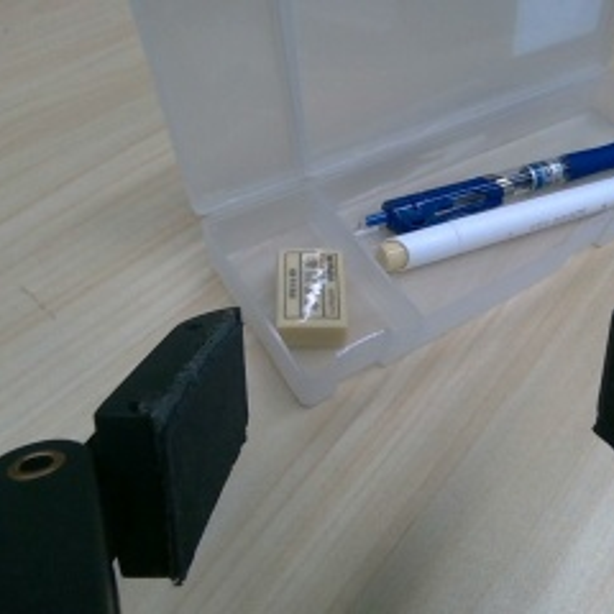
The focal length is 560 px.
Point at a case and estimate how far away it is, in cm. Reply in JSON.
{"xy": [344, 103], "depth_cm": 19.7}
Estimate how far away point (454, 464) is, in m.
0.168
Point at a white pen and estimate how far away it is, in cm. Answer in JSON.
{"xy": [497, 223], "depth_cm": 21.3}
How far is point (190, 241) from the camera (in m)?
0.207
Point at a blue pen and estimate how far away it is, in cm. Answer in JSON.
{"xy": [423, 211], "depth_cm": 21.4}
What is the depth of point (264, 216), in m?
0.202
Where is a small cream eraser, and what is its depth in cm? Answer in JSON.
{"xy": [310, 313], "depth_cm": 17.9}
